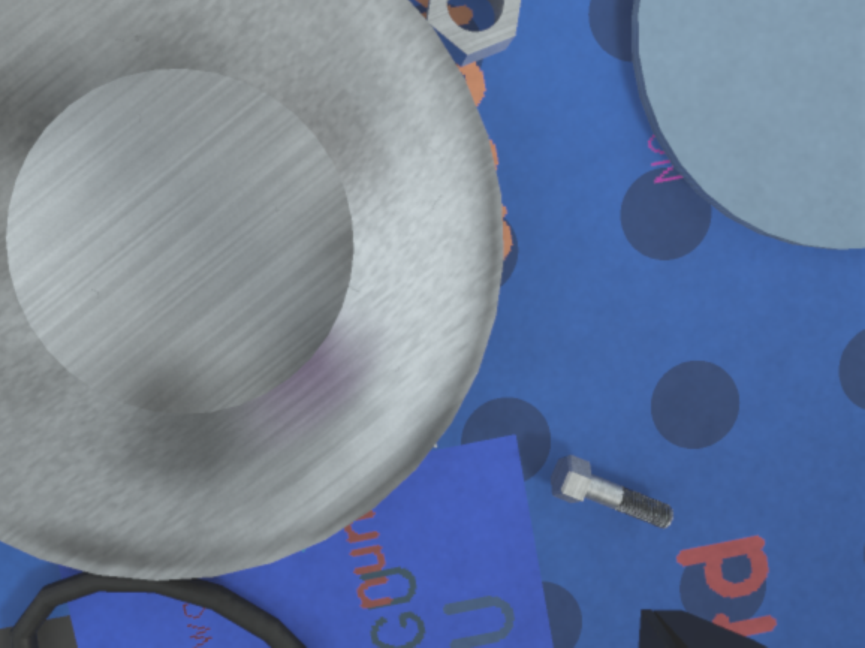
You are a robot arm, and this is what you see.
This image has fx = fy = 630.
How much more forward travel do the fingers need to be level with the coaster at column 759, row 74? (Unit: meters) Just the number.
0.051
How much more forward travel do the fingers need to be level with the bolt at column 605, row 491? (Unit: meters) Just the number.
0.046
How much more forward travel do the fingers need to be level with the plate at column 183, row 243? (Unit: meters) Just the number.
0.047
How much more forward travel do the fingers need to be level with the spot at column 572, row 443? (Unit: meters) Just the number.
0.053
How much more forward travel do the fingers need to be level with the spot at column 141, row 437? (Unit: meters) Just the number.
0.043
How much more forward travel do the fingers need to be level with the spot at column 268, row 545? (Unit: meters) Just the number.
0.031
